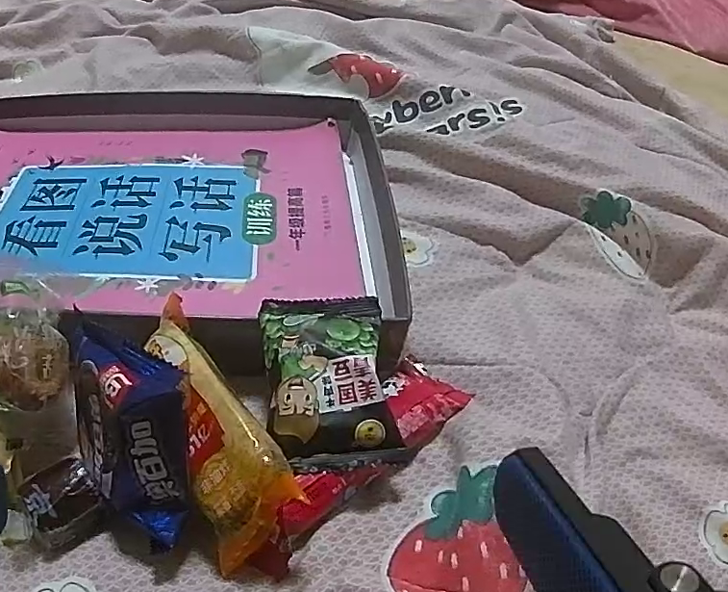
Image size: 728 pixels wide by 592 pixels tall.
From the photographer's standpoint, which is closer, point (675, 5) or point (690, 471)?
point (690, 471)

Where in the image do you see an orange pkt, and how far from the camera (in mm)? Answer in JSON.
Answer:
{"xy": [224, 458], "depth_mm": 186}

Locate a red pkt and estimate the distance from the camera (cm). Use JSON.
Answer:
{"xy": [421, 400], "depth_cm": 24.3}

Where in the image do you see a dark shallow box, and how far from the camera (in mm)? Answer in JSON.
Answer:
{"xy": [383, 227], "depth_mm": 328}

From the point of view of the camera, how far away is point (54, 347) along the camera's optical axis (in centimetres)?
20.6

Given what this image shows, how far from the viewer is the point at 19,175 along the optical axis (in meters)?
0.35

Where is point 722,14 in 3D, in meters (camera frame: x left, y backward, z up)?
(-0.719, -0.891, 0.517)

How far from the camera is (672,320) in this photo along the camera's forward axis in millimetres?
306

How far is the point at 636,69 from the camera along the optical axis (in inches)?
20.86

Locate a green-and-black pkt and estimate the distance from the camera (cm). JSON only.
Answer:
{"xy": [330, 391], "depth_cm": 21.7}

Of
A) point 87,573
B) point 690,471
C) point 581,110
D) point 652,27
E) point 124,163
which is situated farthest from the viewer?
point 652,27

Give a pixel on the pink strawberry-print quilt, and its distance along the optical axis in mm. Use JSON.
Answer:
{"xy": [599, 343], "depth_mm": 287}

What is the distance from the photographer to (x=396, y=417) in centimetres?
23.3

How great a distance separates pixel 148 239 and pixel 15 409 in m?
0.14

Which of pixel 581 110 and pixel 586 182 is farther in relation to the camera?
pixel 581 110

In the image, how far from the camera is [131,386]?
0.18 m

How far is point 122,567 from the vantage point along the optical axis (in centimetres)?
18.5

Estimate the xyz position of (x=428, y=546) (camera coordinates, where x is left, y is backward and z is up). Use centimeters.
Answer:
(-2.6, -20.3, -9.1)

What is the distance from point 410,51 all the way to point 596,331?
1.185 feet

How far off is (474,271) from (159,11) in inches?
18.88

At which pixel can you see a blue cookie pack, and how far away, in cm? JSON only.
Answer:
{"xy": [138, 439], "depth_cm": 17.6}

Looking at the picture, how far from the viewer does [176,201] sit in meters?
0.34

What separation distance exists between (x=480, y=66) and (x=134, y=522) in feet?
1.63
